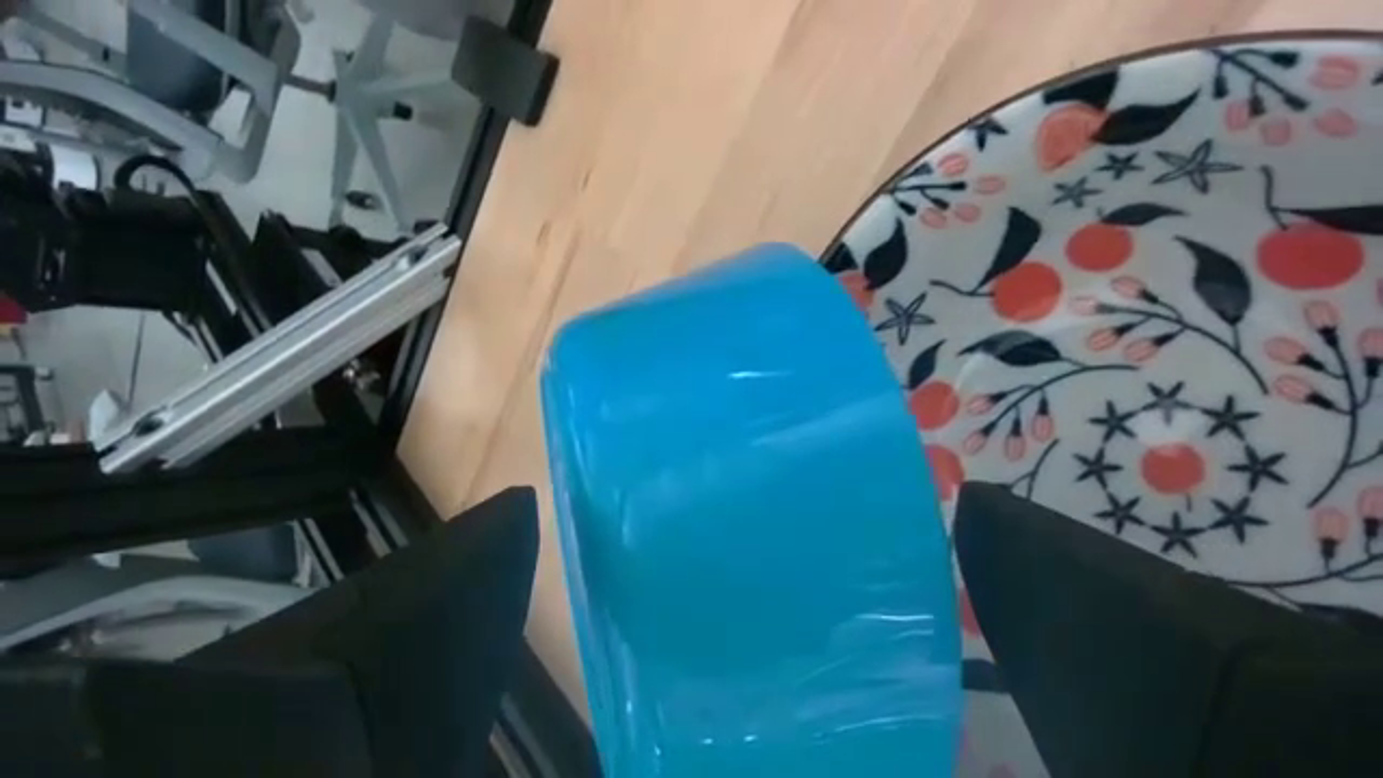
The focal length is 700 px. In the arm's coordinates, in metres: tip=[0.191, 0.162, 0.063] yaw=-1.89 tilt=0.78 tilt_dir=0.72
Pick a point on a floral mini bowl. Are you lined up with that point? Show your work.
Floral mini bowl: at (1146, 346)
Where the gripper would land if lowered straight down: (752, 512)
Offset right in the picture ~ 0.045 m
Offset up in the picture ~ 0.026 m
Picture right, in the arm's axes = (cos(yaw), sin(yaw)) = (cos(-1.89), sin(-1.89)) = (-0.314, -0.949)
Picture up, in the arm's axes = (-sin(yaw), cos(yaw)) = (0.949, -0.314)
Move = offset right * picture right + offset up * picture up = 0.045 * (-0.314, -0.949) + 0.026 * (0.949, -0.314) = (0.011, -0.051) m
Target = tip + move = (0.191, 0.162) + (0.011, -0.051) = (0.202, 0.111) m
Distance to move = sqrt(0.011**2 + (-0.051)**2) = 0.052 m
Lined up (within 0.02 m)? 0.052 >= 0.02, so no
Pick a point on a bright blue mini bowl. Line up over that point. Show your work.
Bright blue mini bowl: at (746, 508)
Where the gripper would land if lowered straight down: (752, 512)
Offset right in the picture ~ 0.005 m
Offset up in the picture ~ 0.002 m
Picture right, in the arm's axes = (cos(yaw), sin(yaw)) = (cos(-1.89), sin(-1.89)) = (-0.314, -0.949)
Picture up, in the arm's axes = (-sin(yaw), cos(yaw)) = (0.949, -0.314)
Move = offset right * picture right + offset up * picture up = 0.005 * (-0.314, -0.949) + 0.002 * (0.949, -0.314) = (0.000, -0.005) m
Target = tip + move = (0.191, 0.162) + (0.000, -0.005) = (0.191, 0.157) m
Distance to move = sqrt(0.000**2 + (-0.005)**2) = 0.005 m
Lined up to begin with (within 0.02 m)? 0.005 < 0.02, so yes
